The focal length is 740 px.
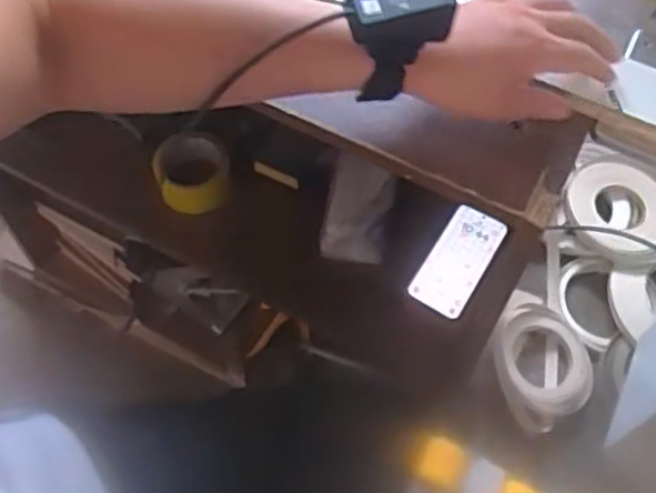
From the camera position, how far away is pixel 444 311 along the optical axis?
3.063 feet

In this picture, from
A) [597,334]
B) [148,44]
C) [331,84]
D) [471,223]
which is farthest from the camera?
[597,334]

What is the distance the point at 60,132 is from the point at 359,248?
1.511 ft

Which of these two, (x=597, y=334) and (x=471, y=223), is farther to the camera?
(x=597, y=334)

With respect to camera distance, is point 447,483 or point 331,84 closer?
point 447,483

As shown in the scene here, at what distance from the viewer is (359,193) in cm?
97.0

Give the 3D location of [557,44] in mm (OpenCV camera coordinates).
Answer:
(167, -146, 519)

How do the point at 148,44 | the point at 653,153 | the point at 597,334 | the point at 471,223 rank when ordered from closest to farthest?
the point at 148,44 < the point at 653,153 < the point at 471,223 < the point at 597,334

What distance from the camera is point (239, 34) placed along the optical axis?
472 mm

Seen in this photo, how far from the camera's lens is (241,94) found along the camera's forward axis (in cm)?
51.9

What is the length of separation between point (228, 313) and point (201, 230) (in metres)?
0.384

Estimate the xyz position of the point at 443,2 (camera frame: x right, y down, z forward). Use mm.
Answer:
(76, -161, 473)

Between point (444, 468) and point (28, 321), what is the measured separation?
1.172 metres

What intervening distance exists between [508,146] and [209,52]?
25.2cm

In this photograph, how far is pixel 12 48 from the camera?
411mm

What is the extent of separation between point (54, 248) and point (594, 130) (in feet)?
3.620

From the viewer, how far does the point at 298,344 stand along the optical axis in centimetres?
133.7

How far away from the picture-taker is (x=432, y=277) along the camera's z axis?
37.49 inches

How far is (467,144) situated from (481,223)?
402 mm

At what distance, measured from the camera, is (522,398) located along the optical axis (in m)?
1.415

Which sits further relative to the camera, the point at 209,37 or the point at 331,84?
the point at 331,84

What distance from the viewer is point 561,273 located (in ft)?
4.980

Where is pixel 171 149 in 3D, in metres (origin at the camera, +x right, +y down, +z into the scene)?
(-0.215, -0.135, 1.026)
